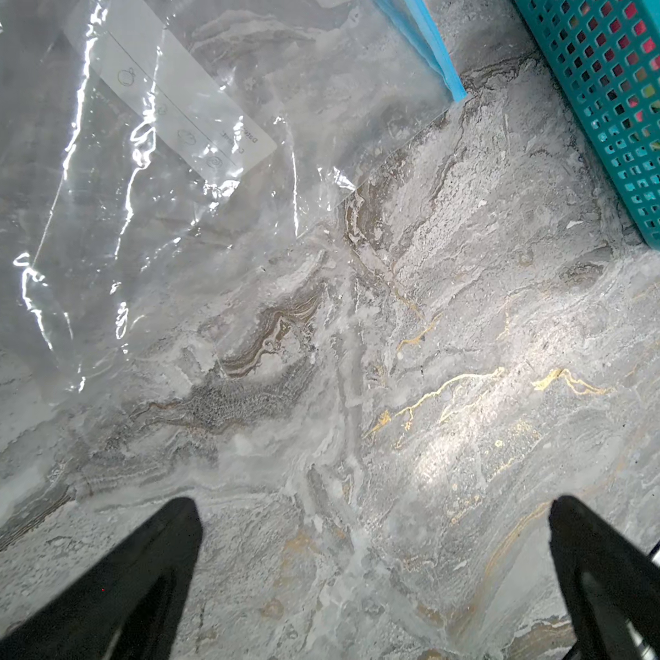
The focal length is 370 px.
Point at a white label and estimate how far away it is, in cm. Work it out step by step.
Pixel: (138, 58)
Edge pixels: (137, 112), (194, 58)
Apparent size = sqrt((194 - 137)^2 + (112 - 58)^2) = 79 px
Actual size ≈ 5.1 cm
Distance = focal length * actual size / apparent size = 370 * 5.1 / 79 = 23.9 cm
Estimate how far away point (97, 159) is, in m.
0.24
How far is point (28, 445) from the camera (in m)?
0.23
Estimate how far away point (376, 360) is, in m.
0.27
